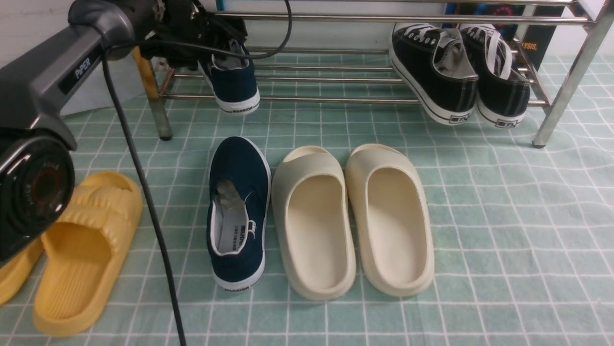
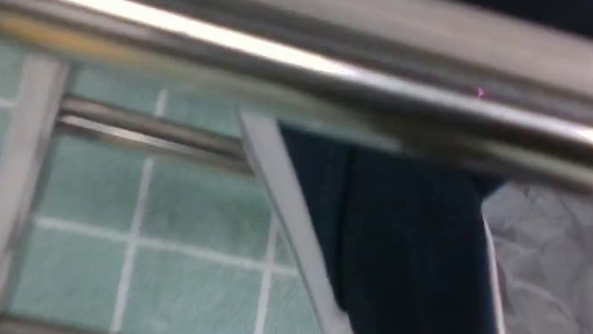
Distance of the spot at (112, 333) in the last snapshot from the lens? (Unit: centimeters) 25.2
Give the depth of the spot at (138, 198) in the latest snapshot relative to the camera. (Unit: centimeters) 27.3
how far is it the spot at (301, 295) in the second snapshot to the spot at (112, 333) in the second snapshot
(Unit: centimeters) 6.6
